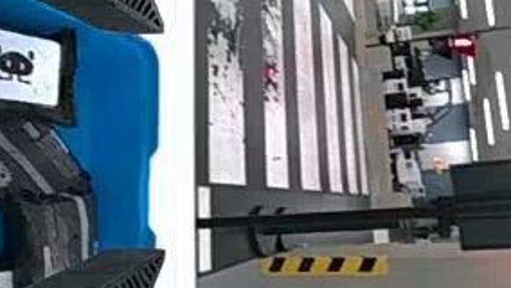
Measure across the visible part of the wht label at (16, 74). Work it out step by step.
Actual size ≈ 5.2 cm
Edges: (13, 99), (21, 35)
Size in pixels = √((21 − 13)² + (99 − 35)²) = 64 px
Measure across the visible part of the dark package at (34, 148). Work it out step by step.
Actual size ≈ 6.0 cm
Edges: (34, 123), (34, 193)
Size in pixels = 193 − 123 = 70 px
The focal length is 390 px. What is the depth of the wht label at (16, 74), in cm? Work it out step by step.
Depth = focal length × actual size ÷ size in pixels = 390 × 5.2 ÷ 64 = 31.7 cm
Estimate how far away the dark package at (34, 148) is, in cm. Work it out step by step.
Depth = focal length × actual size ÷ size in pixels = 390 × 6.0 ÷ 70 = 33.4 cm
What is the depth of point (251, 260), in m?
2.374
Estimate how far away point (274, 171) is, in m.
2.857
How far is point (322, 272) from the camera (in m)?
2.359
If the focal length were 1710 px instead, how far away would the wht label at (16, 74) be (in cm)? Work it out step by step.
Depth = focal length × actual size ÷ size in pixels = 1710 × 5.2 ÷ 64 = 138.9 cm
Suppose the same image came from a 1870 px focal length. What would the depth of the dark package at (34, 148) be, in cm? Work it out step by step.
Depth = focal length × actual size ÷ size in pixels = 1870 × 6.0 ÷ 70 = 160.3 cm
